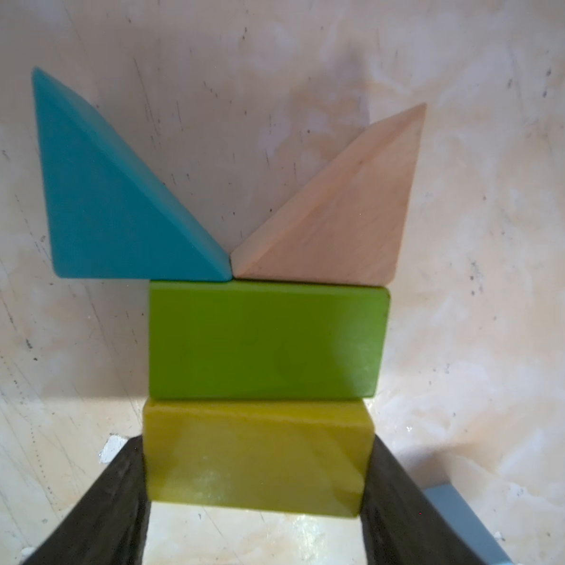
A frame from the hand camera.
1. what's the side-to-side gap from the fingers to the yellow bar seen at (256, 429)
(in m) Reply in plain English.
For the yellow bar seen at (256, 429): 0.002 m to the right.
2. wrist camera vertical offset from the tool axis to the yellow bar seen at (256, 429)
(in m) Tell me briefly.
You need 0.021 m up.
